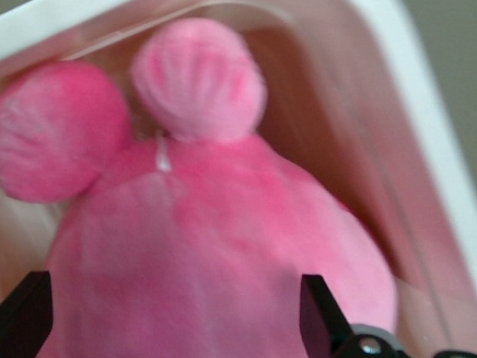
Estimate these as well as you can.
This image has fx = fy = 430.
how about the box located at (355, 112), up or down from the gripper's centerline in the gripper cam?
Up
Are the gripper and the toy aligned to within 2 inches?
Yes
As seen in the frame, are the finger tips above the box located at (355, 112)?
No
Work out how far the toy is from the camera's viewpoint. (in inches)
Approx. 6.5 inches
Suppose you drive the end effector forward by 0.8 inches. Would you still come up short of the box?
Yes
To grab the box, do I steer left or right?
Right
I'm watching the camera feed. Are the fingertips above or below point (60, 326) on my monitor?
Above
